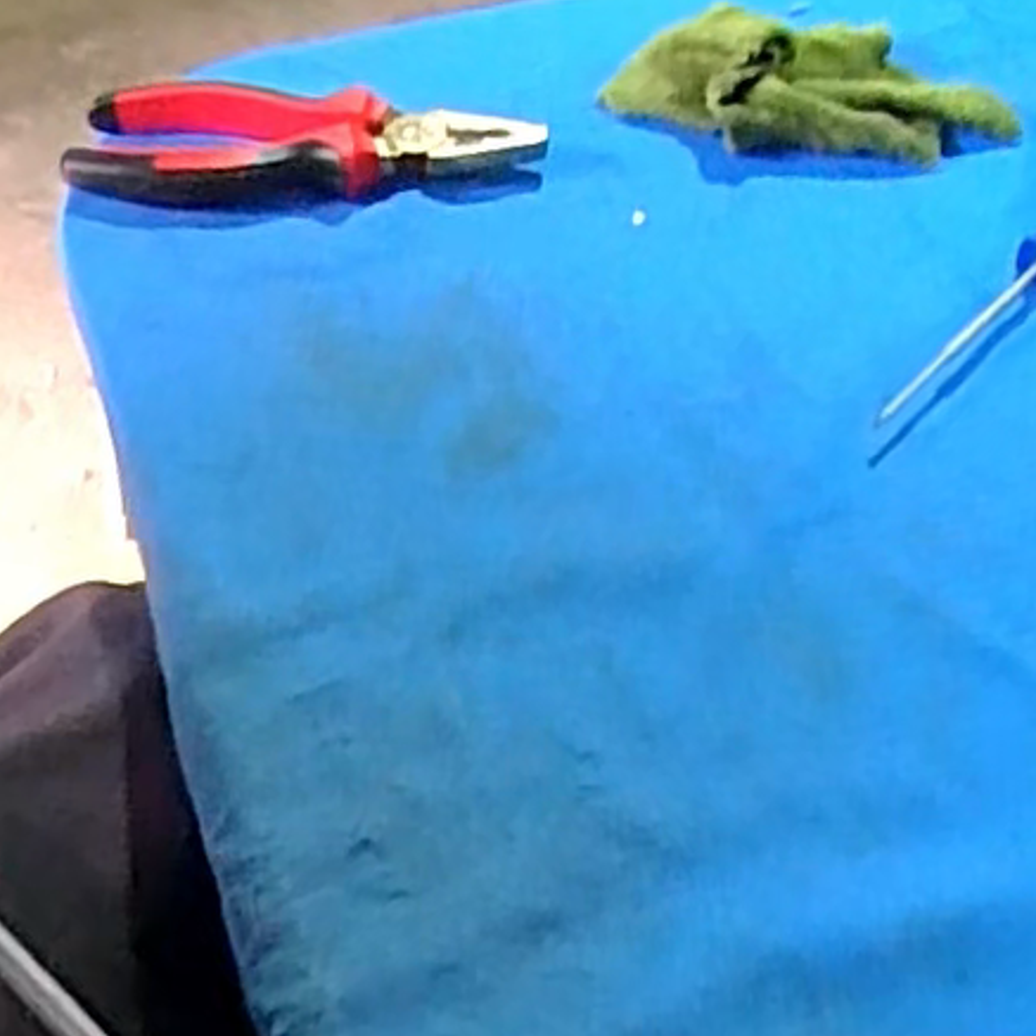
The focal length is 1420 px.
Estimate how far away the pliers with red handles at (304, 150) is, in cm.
50.2
